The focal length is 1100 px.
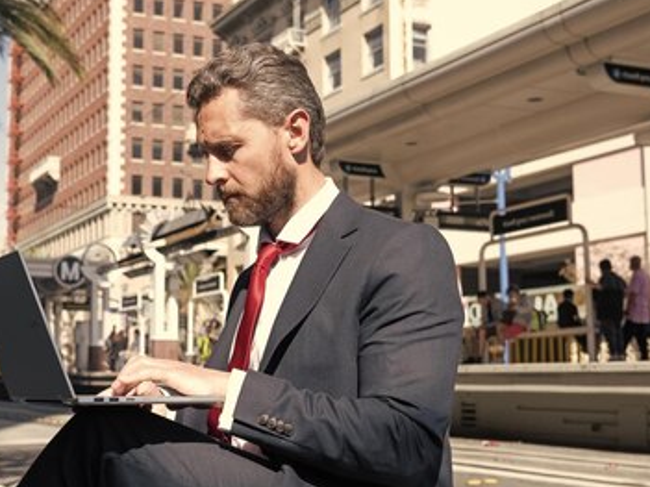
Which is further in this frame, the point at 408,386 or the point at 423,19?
the point at 423,19

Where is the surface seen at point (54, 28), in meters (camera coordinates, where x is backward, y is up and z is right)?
(-13.74, 2.70, -3.40)

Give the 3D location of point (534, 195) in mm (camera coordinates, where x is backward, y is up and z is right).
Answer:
(-46726, 1986, 8657)

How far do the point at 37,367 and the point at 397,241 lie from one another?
0.70m

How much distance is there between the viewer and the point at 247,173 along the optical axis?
224cm

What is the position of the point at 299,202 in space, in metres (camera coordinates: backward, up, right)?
(-2.31, 0.09, -0.05)

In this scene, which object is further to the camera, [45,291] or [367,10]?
[367,10]

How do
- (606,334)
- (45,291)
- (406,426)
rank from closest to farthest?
(406,426), (606,334), (45,291)

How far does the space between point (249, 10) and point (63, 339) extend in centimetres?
1719

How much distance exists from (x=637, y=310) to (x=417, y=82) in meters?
5.08

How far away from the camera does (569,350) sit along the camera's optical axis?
15887mm

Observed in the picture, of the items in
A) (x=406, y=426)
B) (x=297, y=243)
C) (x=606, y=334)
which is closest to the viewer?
(x=406, y=426)

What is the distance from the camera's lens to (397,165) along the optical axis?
20670 millimetres

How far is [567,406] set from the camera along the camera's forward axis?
13.1 m

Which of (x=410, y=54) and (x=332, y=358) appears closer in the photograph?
(x=332, y=358)

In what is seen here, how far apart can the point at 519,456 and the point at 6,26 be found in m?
8.18

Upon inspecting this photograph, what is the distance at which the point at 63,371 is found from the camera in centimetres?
181

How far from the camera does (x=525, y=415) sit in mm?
14015

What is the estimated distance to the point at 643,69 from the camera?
46.0ft

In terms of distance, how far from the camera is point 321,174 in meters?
2.35

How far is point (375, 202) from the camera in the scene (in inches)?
872

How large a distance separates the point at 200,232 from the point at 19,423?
9.20 m

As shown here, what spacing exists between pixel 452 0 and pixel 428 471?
44.6m
